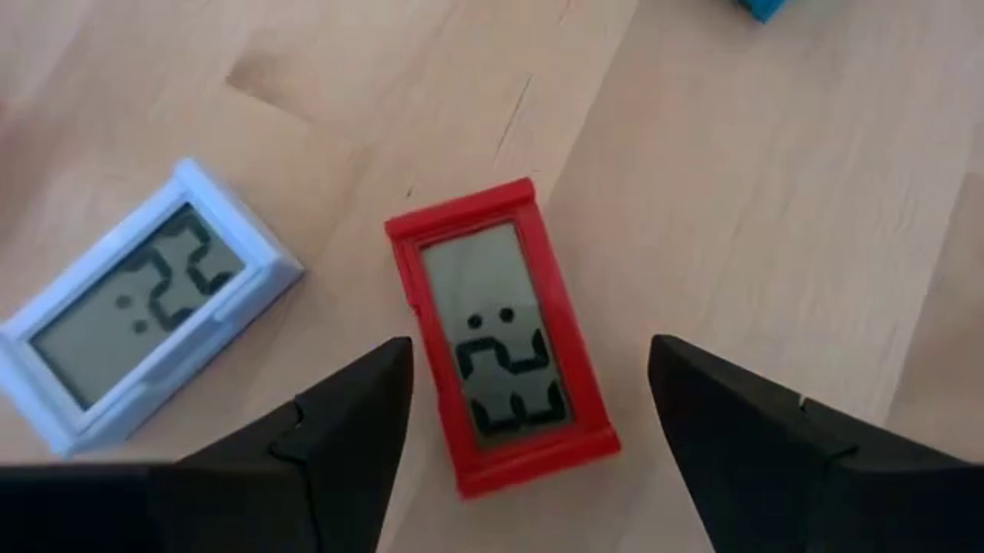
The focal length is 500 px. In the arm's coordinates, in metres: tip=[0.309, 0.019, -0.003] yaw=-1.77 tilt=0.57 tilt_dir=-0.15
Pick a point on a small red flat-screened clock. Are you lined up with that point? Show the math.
Small red flat-screened clock: pixel (500, 334)
Spot straight below the gripper: (537, 358)
Gap right in the image ≈ -0.008 m
Gap up in the image ≈ 0.005 m
Image right, in the arm's axes = (cos(yaw), sin(yaw)) = (cos(-1.77), sin(-1.77)) = (-0.198, -0.980)
Image up, in the arm's axes = (-sin(yaw), cos(yaw)) = (0.980, -0.198)
Move = gap right · image right + gap up · image up = -0.008 · (-0.198, -0.980) + 0.005 · (0.980, -0.198) = (0.006, 0.007) m
Goal = tip + move = (0.309, 0.019) + (0.006, 0.007) = (0.315, 0.026) m
Distance to move = √(0.006² + 0.007²) = 0.009 m
Lined up (within 0.02 m)? 0.009 < 0.02, so yes
